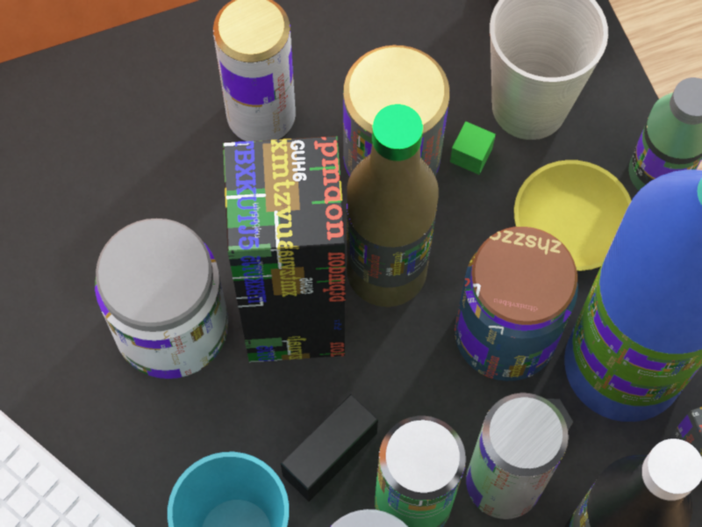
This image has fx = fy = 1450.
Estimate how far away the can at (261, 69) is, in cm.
102.7
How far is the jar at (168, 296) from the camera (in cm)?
95.9
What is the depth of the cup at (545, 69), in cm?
106.2
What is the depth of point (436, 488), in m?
0.877
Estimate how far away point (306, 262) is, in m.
0.874
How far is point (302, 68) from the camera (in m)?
1.137
